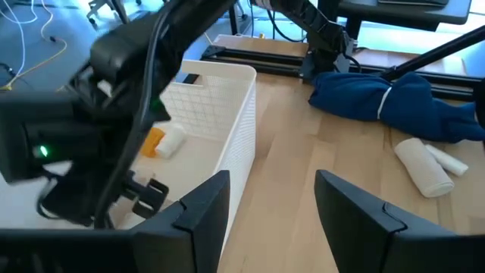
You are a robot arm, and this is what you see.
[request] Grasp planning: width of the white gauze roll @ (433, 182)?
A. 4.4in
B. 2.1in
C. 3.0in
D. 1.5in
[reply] B
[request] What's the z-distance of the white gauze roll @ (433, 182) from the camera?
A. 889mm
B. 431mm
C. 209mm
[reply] B
